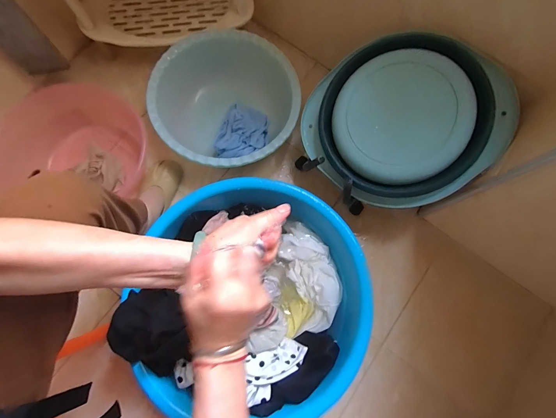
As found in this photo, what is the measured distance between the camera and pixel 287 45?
93.6 cm

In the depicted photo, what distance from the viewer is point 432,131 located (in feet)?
1.92

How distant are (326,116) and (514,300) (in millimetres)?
626

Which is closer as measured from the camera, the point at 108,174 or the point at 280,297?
the point at 280,297

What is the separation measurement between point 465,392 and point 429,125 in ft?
2.04

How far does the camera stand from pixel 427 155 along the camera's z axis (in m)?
0.59

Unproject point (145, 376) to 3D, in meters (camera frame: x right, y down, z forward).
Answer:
(-0.245, 0.309, 0.543)

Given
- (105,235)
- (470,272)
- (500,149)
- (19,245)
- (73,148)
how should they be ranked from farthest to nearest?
(73,148) > (470,272) > (500,149) > (105,235) > (19,245)

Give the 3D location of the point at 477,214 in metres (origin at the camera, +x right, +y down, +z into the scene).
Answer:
(0.481, 0.013, 0.709)

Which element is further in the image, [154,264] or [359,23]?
[359,23]

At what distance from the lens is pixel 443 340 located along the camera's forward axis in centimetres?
71.4

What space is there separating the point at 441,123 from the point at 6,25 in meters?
0.95

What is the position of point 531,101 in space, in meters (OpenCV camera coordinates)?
(0.528, -0.224, 0.613)

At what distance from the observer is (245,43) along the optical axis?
2.545 feet

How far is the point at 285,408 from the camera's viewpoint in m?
0.56

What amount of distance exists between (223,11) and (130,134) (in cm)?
43.8

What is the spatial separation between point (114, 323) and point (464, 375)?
779 mm

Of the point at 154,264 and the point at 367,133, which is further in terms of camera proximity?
the point at 367,133

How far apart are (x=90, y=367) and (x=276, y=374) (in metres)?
0.46

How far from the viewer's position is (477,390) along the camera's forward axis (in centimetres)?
68.9

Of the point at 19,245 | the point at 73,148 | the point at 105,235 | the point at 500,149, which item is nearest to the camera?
the point at 19,245

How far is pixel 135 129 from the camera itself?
80.0cm

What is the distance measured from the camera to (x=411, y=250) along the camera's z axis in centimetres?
78.9
